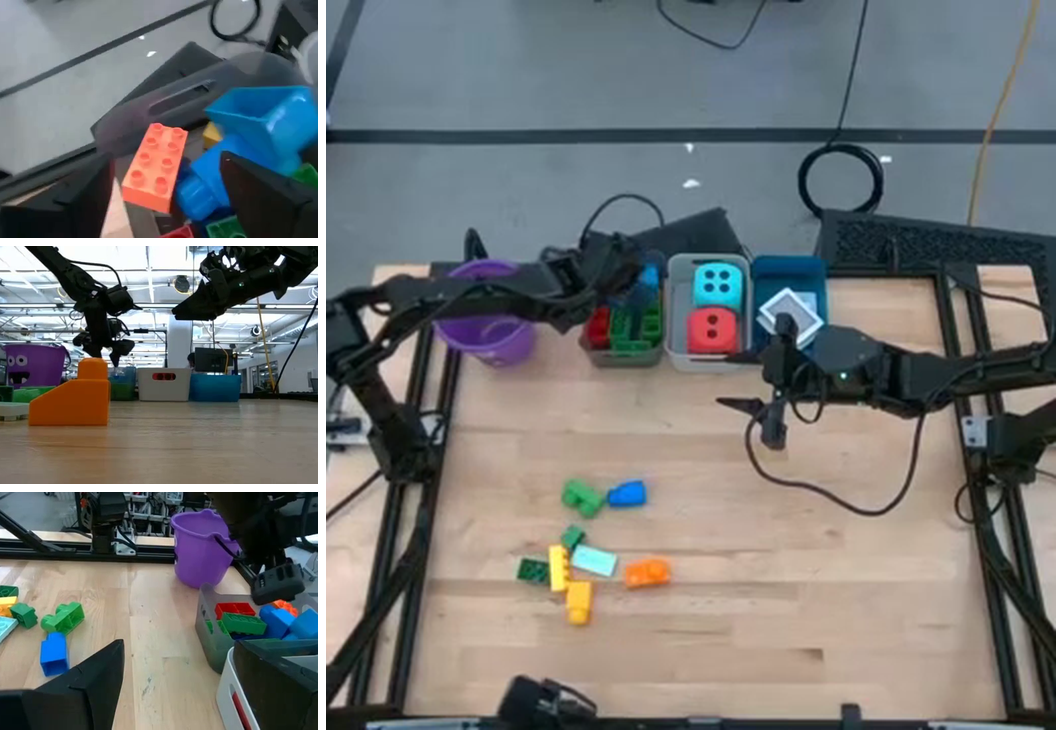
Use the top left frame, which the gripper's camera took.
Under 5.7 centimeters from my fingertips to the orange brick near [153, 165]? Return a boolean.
True
